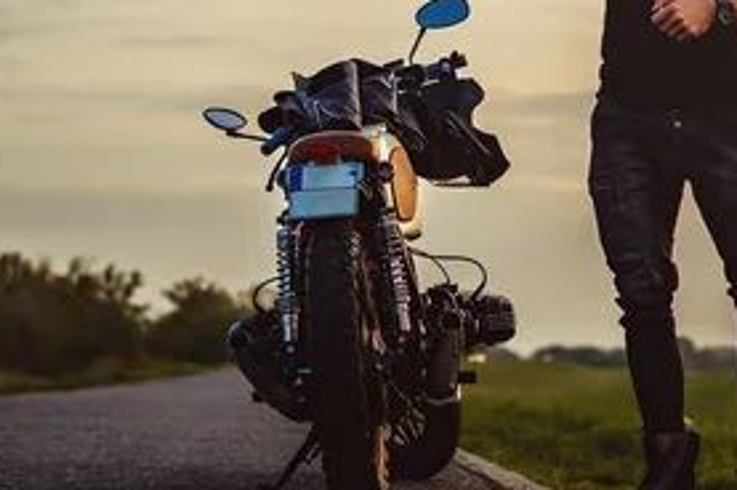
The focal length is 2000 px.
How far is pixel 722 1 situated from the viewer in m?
7.10

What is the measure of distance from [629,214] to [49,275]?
73129 millimetres

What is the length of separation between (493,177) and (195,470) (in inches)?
91.6

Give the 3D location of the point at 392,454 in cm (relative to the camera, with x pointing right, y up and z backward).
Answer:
(11, -92, -877)

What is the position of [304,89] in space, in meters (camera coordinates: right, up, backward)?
(-0.26, 0.63, -8.11)

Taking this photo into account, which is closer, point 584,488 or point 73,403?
point 584,488

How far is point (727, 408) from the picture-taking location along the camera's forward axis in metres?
25.2

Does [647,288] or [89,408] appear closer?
[647,288]

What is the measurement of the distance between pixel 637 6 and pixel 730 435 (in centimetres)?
639

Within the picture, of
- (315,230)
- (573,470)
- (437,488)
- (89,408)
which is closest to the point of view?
(315,230)

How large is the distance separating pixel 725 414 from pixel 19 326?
4687 cm

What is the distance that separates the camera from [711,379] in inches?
1819

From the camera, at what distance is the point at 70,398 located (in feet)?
82.6

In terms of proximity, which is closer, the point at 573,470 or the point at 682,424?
the point at 682,424

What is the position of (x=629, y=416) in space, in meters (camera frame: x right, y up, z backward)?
(2.41, -1.59, -18.43)

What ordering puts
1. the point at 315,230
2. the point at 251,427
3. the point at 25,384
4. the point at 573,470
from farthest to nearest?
the point at 25,384 > the point at 251,427 > the point at 573,470 > the point at 315,230

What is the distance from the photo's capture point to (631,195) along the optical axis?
7.39 metres

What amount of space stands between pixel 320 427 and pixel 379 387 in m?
0.26

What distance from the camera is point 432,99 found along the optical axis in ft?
27.9

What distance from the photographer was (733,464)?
33.5ft

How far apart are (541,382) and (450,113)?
3589cm

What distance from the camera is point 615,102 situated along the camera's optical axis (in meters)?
7.49

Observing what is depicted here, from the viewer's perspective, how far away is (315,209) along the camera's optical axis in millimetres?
7233
